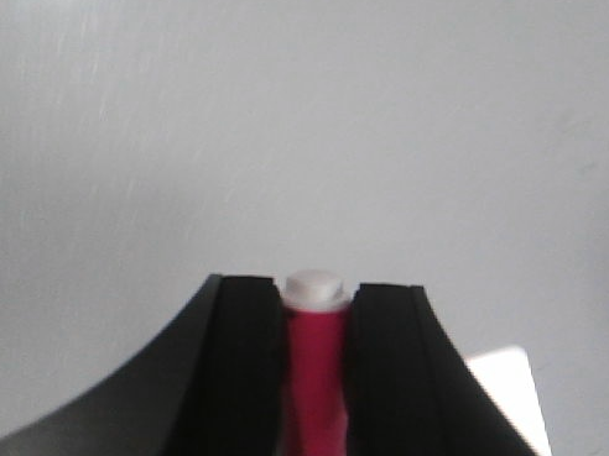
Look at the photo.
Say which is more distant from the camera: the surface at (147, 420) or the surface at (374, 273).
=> The surface at (374, 273)
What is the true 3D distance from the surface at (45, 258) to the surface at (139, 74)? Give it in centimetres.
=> Roughly 6.4 cm
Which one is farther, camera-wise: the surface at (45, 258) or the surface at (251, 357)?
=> The surface at (45, 258)
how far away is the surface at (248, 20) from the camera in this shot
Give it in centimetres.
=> Roughly 19.8 cm
